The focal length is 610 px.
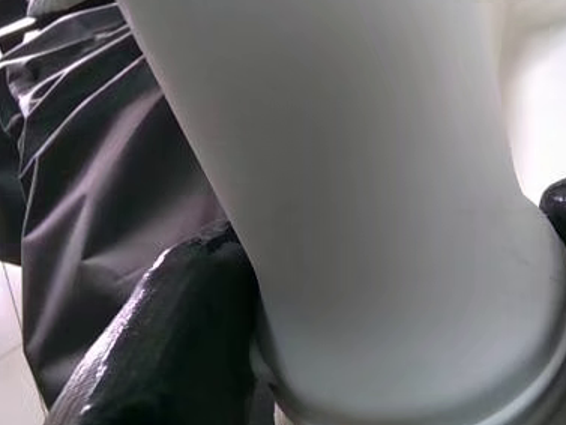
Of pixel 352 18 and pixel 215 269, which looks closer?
pixel 352 18

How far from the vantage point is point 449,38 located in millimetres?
57

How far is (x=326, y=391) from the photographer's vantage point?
0.250 feet

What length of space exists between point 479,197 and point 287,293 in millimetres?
26

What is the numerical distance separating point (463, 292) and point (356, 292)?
12 mm

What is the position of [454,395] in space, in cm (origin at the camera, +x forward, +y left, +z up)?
(6.9, -2.0, -2.1)

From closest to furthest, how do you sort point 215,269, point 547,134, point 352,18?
point 352,18
point 215,269
point 547,134

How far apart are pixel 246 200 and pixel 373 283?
1.7 centimetres

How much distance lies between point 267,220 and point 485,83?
0.028 meters

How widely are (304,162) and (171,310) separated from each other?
2.3cm

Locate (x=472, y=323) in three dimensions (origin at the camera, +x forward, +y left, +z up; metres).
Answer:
(0.069, -0.022, -0.013)

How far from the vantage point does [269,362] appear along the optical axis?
8.2 centimetres

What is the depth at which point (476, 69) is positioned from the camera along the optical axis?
60 mm

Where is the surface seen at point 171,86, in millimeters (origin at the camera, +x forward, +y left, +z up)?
(65, 11, 13)

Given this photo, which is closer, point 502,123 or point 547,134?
point 502,123

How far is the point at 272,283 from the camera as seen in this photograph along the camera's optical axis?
0.248ft

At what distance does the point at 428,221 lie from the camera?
2.52 inches

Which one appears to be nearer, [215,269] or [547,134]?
[215,269]

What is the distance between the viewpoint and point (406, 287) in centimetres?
6.8

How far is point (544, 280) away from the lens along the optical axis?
0.233ft

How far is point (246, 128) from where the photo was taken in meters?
0.061

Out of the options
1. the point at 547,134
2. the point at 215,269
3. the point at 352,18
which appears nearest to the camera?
the point at 352,18
